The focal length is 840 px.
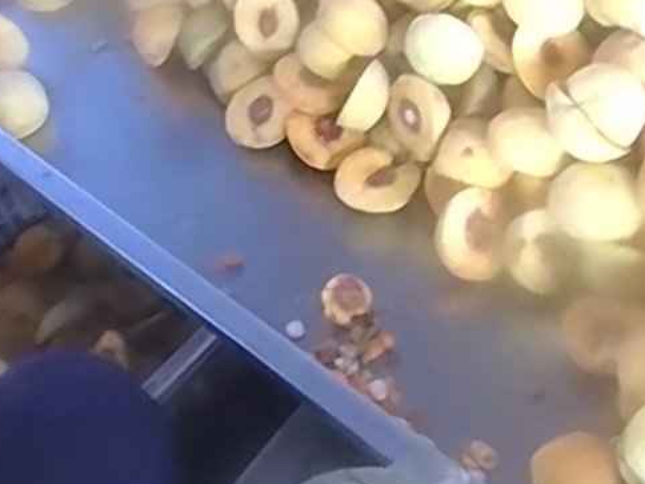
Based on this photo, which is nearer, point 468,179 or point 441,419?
point 441,419

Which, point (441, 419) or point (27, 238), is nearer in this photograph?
point (441, 419)

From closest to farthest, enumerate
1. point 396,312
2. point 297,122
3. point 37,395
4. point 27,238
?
point 37,395 → point 396,312 → point 297,122 → point 27,238

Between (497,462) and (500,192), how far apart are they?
0.663 feet

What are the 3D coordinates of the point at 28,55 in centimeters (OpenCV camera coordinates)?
(-27.2, -17.4, 78.6)

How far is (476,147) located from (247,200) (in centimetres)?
19.0

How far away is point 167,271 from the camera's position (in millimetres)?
563

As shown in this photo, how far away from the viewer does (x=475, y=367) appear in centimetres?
56.8

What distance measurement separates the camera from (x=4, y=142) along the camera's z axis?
65.0 cm

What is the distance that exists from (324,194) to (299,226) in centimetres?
4.0

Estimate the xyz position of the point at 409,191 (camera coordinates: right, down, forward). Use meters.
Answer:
(0.067, -0.039, 0.637)

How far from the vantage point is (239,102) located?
0.71m

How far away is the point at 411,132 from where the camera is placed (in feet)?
2.12

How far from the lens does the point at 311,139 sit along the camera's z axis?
2.218ft

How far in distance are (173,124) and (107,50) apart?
0.13 meters

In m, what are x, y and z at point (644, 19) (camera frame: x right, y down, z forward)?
(0.223, -0.154, 0.567)

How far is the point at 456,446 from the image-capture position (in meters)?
0.52

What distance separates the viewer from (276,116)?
27.00 inches

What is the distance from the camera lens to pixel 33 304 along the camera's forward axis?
86.2cm

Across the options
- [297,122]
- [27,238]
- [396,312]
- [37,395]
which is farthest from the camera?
[27,238]

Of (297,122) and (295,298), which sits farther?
(297,122)

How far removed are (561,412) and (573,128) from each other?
0.602ft

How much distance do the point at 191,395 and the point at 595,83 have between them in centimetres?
46.0
